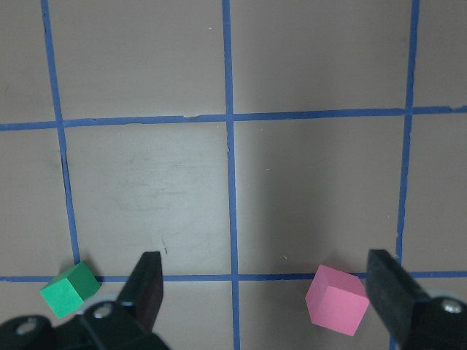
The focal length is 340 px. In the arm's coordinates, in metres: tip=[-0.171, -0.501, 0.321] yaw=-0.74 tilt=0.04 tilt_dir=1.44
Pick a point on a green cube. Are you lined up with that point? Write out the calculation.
Green cube: pixel (66, 293)
Spot straight below the gripper: (257, 161)
Offset right in the image: about -0.265 m
Offset up in the image: about -0.174 m
Image right, in the arm's axes = (cos(yaw), sin(yaw)) = (cos(-0.74), sin(-0.74)) = (0.738, -0.674)
Image up, in the arm's axes = (-sin(yaw), cos(yaw)) = (0.674, 0.738)
Move = offset right * image right + offset up * image up = -0.265 * (0.738, -0.674) + (-0.174) * (0.674, 0.738) = (-0.313, 0.050) m
Target = tip + move = (-0.171, -0.501) + (-0.313, 0.050) = (-0.484, -0.451) m
Distance to move = sqrt((-0.313)^2 + 0.050^2) = 0.317 m
Lined up (within 0.02 m)? 0.317 >= 0.02, so no
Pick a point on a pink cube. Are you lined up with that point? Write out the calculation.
Pink cube: pixel (338, 302)
Spot straight below the gripper: (257, 161)
Offset right in the image: about 0.104 m
Offset up in the image: about -0.179 m
Image right, in the arm's axes = (cos(yaw), sin(yaw)) = (cos(-0.74), sin(-0.74)) = (0.738, -0.674)
Image up, in the arm's axes = (-sin(yaw), cos(yaw)) = (0.674, 0.738)
Move = offset right * image right + offset up * image up = 0.104 * (0.738, -0.674) + (-0.179) * (0.674, 0.738) = (-0.044, -0.202) m
Target = tip + move = (-0.171, -0.501) + (-0.044, -0.202) = (-0.215, -0.703) m
Distance to move = sqrt((-0.044)^2 + (-0.202)^2) = 0.207 m
Lined up (within 0.02 m)? 0.207 >= 0.02, so no
